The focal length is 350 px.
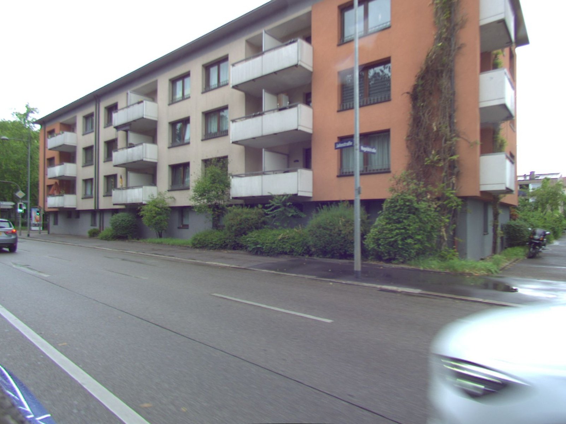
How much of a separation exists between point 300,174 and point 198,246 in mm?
6883

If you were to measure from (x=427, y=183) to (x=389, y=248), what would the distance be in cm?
283

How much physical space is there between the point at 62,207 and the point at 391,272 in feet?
103

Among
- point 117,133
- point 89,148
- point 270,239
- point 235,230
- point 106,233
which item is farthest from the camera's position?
point 89,148

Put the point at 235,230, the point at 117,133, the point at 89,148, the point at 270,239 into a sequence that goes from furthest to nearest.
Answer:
the point at 89,148, the point at 117,133, the point at 235,230, the point at 270,239

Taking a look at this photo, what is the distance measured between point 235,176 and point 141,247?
7.33 m

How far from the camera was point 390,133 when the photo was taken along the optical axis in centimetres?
1337

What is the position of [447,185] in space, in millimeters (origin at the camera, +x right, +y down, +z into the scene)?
(5652, -897, 11961)

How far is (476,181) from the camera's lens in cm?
1145

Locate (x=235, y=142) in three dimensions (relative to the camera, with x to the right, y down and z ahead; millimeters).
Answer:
(-2405, -3398, 17818)

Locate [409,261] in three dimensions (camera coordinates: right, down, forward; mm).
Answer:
(4054, 1553, 11201)

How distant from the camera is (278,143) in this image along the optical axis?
1799 centimetres

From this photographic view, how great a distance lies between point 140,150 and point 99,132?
29.4ft

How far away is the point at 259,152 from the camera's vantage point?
63.4 ft

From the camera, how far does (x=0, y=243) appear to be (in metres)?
15.9

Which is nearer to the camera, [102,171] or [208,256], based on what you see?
[208,256]

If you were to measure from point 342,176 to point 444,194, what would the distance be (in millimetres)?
4243

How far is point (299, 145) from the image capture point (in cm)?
1755

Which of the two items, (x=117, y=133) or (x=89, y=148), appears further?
(x=89, y=148)

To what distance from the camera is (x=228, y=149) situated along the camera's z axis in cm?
1948

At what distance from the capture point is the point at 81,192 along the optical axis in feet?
105

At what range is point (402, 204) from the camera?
10.9m

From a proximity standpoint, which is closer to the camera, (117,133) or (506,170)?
(506,170)
